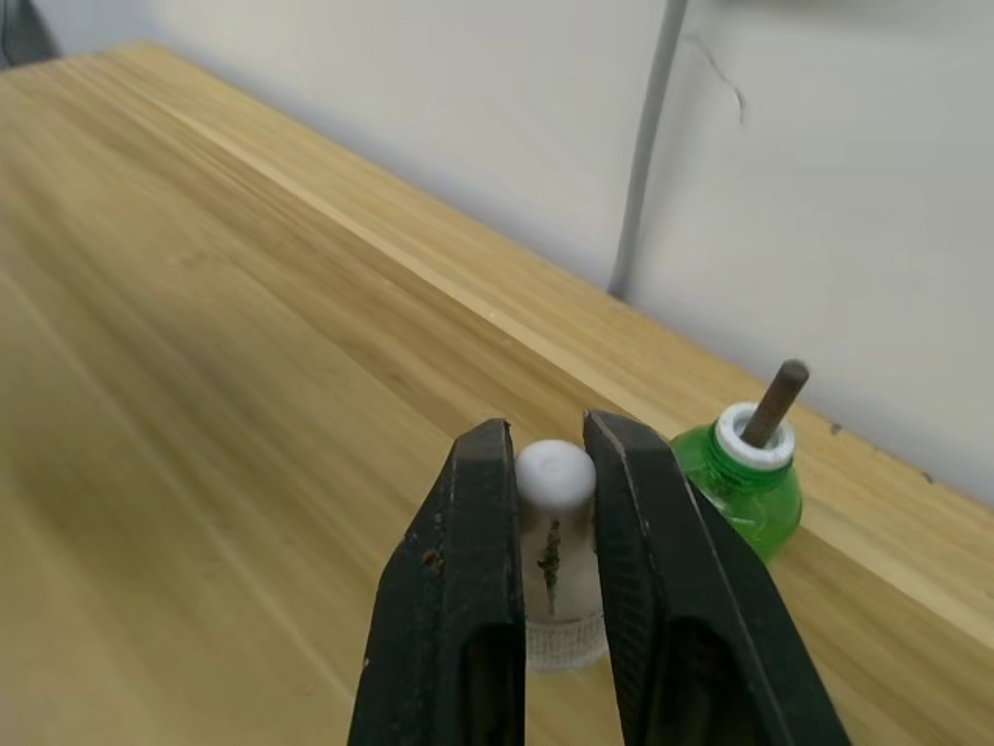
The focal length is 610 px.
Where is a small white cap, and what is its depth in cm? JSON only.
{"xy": [555, 482], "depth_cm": 8.7}
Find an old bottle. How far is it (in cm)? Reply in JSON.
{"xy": [743, 474], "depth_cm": 16.2}
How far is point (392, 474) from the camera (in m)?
0.21
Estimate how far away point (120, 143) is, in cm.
36.2
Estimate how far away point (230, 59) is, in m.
0.46
